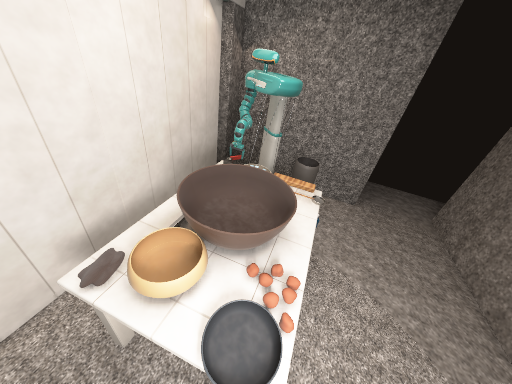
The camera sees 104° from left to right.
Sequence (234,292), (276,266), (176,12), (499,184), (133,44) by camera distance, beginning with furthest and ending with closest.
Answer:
1. (499,184)
2. (176,12)
3. (133,44)
4. (276,266)
5. (234,292)

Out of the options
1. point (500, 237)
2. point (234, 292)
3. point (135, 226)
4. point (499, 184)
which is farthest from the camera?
point (499, 184)

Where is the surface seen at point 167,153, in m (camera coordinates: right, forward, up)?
(-0.921, 2.092, 0.401)

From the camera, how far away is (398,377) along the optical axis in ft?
4.55

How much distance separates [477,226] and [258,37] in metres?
3.34

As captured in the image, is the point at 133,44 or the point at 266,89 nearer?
the point at 133,44

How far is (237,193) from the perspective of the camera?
5.127 feet

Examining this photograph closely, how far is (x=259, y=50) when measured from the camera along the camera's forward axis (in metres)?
1.75

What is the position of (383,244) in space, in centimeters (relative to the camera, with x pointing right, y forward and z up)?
(156.5, 246.8, -64.4)

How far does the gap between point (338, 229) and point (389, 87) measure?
5.710ft

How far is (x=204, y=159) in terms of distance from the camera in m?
2.83

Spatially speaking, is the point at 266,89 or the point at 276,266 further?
the point at 266,89

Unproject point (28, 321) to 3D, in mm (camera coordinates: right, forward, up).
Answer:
(-1525, 1348, -868)

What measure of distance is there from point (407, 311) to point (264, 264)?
161.8 centimetres

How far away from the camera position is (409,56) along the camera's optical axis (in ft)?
6.82

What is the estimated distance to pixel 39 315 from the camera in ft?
4.54

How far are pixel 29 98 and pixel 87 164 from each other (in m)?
0.46

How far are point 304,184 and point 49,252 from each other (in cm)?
192.6

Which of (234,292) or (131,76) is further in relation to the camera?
(131,76)

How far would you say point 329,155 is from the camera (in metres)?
2.85

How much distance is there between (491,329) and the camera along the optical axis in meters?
1.77

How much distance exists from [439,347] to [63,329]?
2.76 m

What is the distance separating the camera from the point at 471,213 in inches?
93.28
